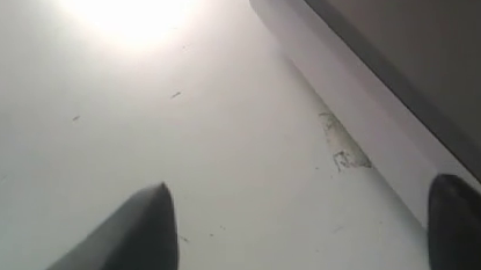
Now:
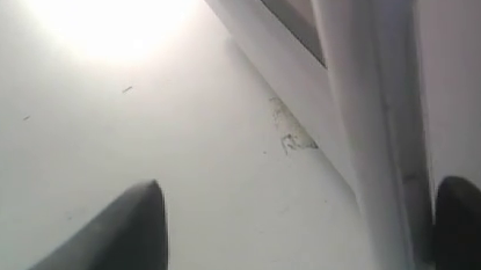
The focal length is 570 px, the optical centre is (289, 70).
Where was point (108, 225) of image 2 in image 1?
on the gripper
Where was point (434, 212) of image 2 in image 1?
on the gripper
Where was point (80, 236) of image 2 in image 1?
on the gripper
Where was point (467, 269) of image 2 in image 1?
on the gripper
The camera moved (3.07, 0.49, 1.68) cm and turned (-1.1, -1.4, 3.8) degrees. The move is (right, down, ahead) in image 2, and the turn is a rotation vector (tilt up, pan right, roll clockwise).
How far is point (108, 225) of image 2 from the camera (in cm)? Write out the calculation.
Match in image 1: it moves with the camera, so can't triangulate
Depth by eye ≈ 9.8 cm
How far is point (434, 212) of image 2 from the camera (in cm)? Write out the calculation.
Match in image 1: it moves with the camera, so can't triangulate
Depth by eye ≈ 11.7 cm
